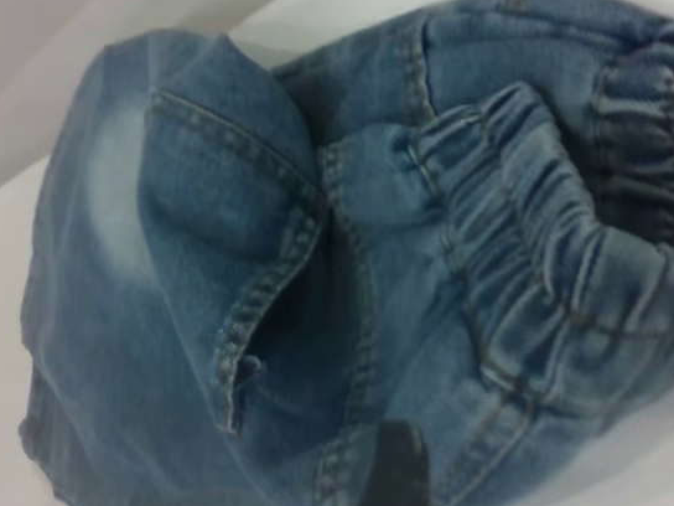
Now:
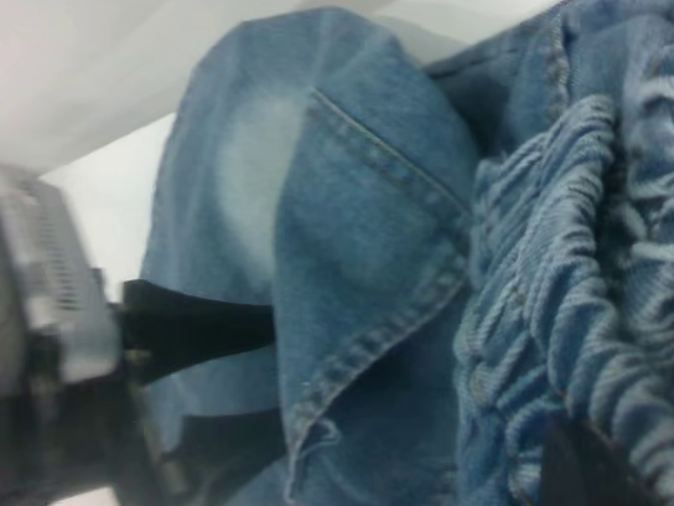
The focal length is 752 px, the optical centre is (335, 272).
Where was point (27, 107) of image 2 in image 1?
out of view
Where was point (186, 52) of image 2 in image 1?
[58, 96]
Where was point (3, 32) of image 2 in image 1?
out of view
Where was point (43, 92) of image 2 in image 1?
out of view
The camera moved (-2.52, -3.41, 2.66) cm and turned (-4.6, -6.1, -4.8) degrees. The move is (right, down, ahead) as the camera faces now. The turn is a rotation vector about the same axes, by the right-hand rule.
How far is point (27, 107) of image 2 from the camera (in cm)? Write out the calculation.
Same point in image 1: out of view, so can't triangulate
Estimated depth ≈ 73.5 cm
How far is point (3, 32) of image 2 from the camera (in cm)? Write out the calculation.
Same point in image 1: out of view, so can't triangulate
Estimated depth ≈ 56.9 cm
